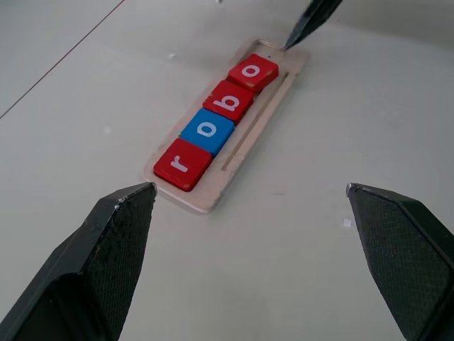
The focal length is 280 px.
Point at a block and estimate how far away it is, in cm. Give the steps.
Position in the image: (229, 99)
Opposite edges: (212, 91), (246, 109)
Size in the image = sqrt((246 - 212)^2 + (109 - 91)^2) = 38 px
True size: about 3.1 cm
Depth = focal length * true size / size in the image = 280 * 3.1 / 38 = 22.8 cm
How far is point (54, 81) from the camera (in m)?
0.249
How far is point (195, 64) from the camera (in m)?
0.247
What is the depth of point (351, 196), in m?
0.100
